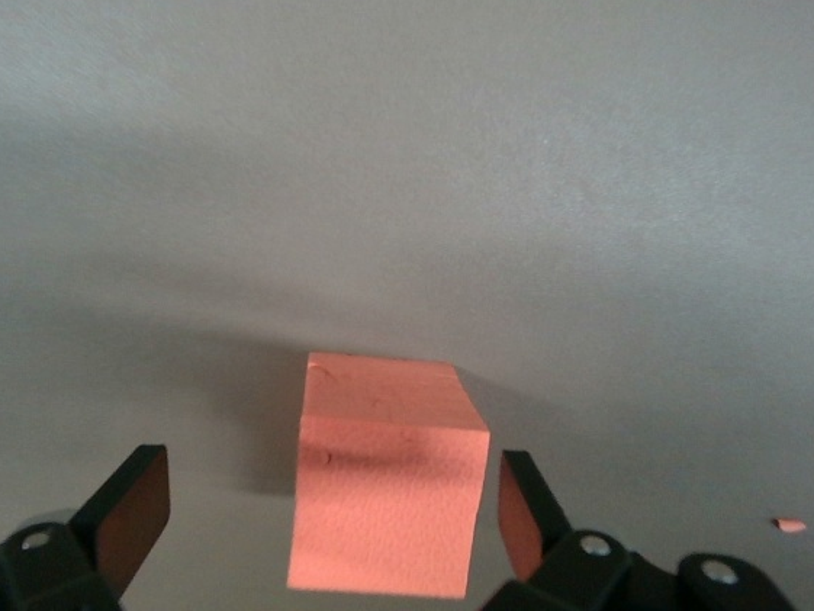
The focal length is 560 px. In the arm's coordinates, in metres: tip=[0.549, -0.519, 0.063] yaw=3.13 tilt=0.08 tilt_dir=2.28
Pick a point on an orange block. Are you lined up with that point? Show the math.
Orange block: pixel (388, 497)
Spot straight below the gripper: (335, 474)
Gap right in the image: about 0.016 m
Gap up in the image: about -0.008 m
Image right, in the arm's axes = (cos(yaw), sin(yaw)) = (cos(3.13), sin(3.13)) = (-1.000, 0.012)
Image up, in the arm's axes = (-sin(yaw), cos(yaw)) = (-0.012, -1.000)
Move = gap right * image right + gap up * image up = 0.016 * (-1.000, 0.012) + (-0.008) * (-0.012, -1.000) = (-0.016, 0.008) m
Goal = tip + move = (0.549, -0.519) + (-0.016, 0.008) = (0.533, -0.511) m
Distance to move = sqrt((-0.016)^2 + 0.008^2) = 0.018 m
Lined up (within 0.02 m)? 0.018 < 0.02, so yes
